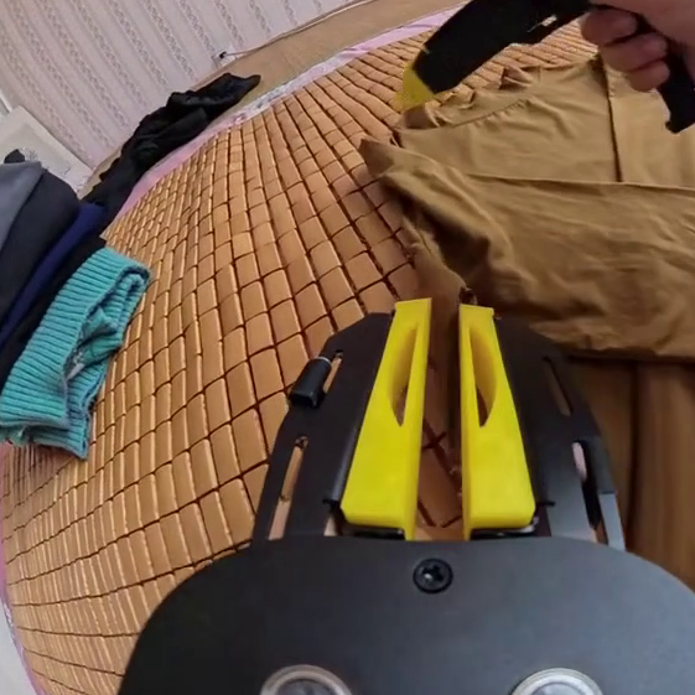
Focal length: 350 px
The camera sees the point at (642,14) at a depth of 7.6 centimetres.
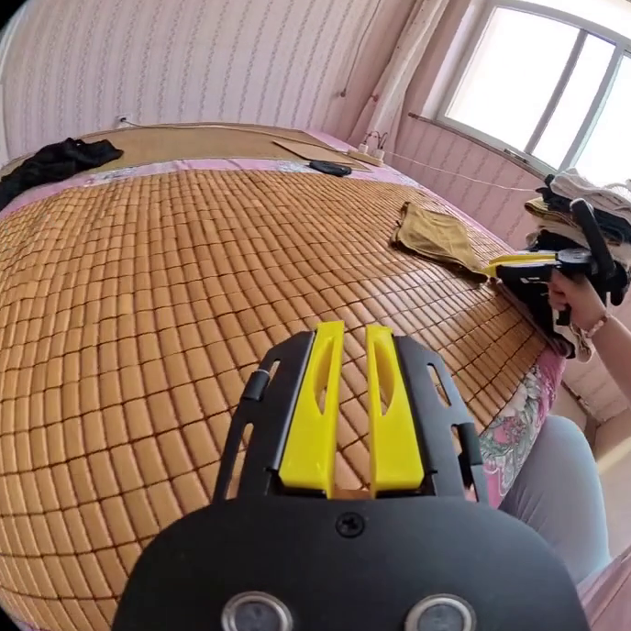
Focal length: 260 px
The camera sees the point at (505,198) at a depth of 130.2 centimetres.
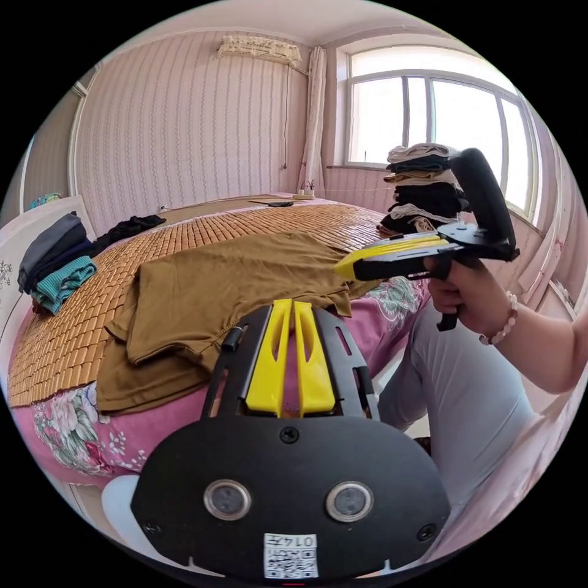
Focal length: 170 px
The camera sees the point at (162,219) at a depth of 93.8 centimetres.
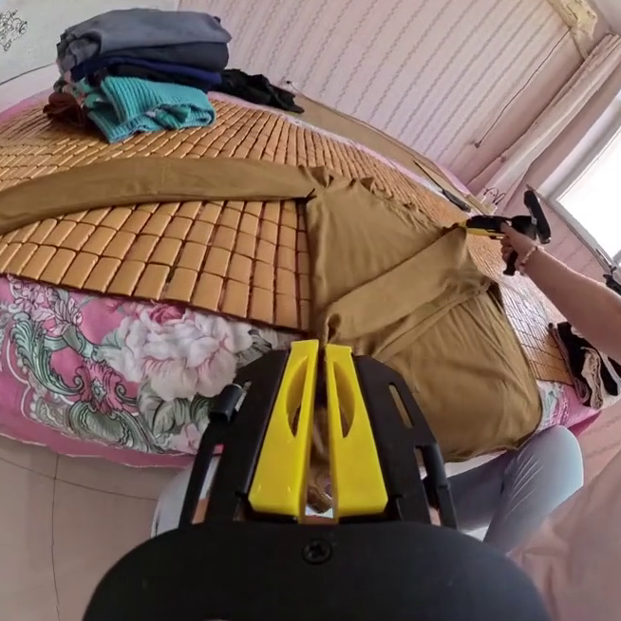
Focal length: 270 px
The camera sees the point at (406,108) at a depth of 173.4 centimetres.
